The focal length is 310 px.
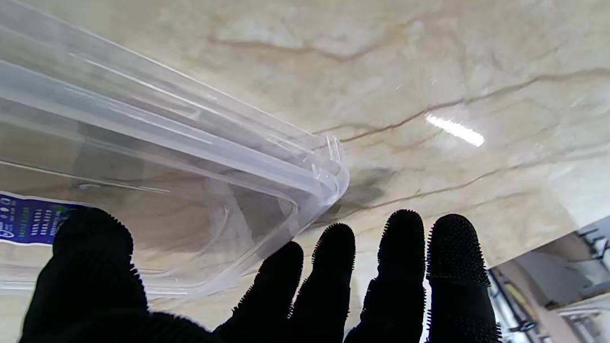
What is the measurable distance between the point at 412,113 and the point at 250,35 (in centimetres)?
6.7

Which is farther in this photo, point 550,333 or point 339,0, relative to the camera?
point 550,333

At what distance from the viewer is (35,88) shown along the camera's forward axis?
7.8cm

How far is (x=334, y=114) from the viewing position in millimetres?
109

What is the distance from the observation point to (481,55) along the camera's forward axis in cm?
10.3

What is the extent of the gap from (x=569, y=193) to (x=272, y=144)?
22.8 cm

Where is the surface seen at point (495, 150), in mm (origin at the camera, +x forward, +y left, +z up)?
(152, -93, 10)

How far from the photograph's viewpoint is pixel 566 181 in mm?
202

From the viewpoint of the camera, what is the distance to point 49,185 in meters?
0.11

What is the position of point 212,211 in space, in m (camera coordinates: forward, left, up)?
(0.137, 0.041, -0.018)

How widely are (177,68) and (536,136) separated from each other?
160mm

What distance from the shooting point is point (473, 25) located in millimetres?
93

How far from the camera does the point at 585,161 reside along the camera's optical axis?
0.601 ft

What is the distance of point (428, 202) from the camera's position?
183 millimetres

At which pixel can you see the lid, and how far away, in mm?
(172, 162), 110 mm

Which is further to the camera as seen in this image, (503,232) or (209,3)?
(503,232)

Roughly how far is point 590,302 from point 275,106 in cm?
178.2

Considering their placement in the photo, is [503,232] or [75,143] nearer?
[75,143]
